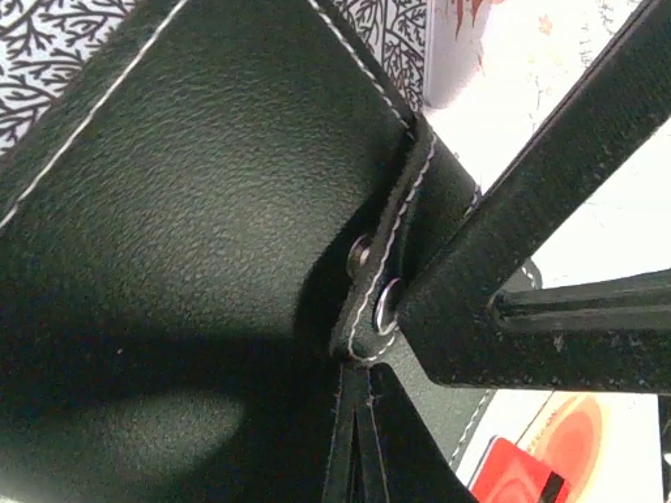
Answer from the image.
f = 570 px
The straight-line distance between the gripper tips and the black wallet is 2 inches.
